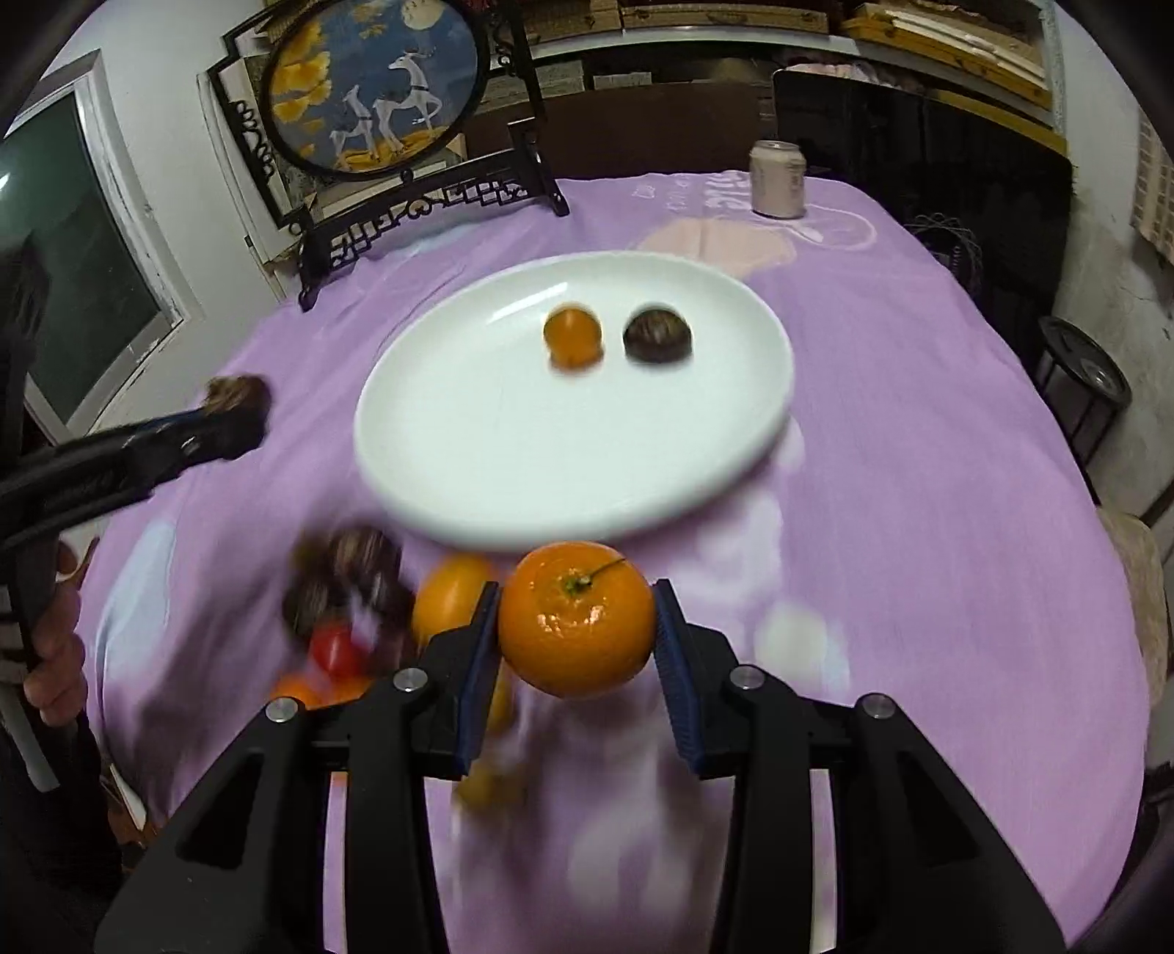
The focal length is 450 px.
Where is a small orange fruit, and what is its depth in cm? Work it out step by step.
Location: (577, 617)
Edges: (498, 620), (654, 620)
Size in the image = 654 − 498 = 156 px
True size ≈ 3.7 cm
Distance = focal length × true size / size in the image = 450 × 3.7 / 156 = 10.7 cm
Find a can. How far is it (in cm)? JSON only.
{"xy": [776, 164], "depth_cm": 36.8}
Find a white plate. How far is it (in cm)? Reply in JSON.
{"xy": [483, 448], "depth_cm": 24.8}
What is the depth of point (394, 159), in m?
0.451
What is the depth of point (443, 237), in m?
0.552
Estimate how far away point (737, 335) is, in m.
0.256
